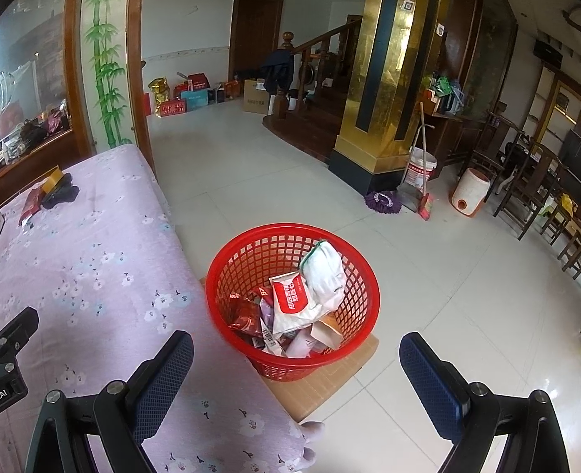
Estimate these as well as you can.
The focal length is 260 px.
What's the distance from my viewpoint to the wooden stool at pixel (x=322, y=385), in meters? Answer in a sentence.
The wooden stool at pixel (x=322, y=385) has a depth from the camera of 0.365 m.
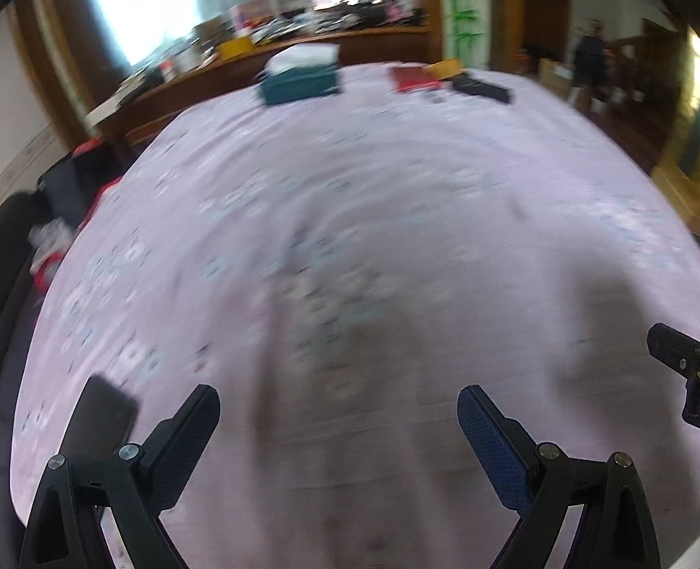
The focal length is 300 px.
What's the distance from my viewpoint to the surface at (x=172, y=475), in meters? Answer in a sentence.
The surface at (x=172, y=475) has a depth from the camera of 0.061 m.
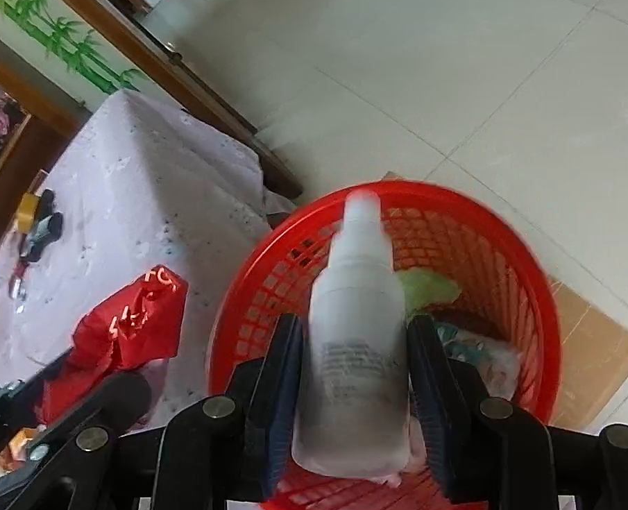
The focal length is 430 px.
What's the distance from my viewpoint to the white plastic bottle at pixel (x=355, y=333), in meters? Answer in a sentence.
The white plastic bottle at pixel (x=355, y=333) has a depth from the camera of 0.111 m.
